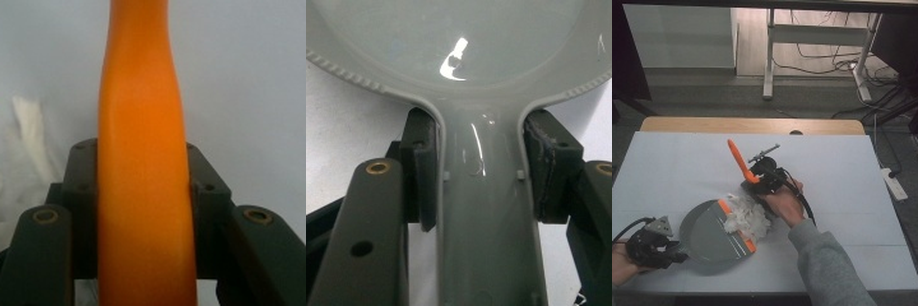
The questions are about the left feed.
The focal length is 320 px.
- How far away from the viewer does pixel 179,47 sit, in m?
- About 0.169 m
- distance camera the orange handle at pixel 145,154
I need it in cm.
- About 8.1 cm
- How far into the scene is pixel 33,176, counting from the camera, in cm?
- About 14.6 cm
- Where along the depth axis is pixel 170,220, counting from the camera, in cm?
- About 7.7 cm
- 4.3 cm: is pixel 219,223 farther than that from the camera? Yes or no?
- Yes
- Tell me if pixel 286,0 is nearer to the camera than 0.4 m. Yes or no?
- Yes
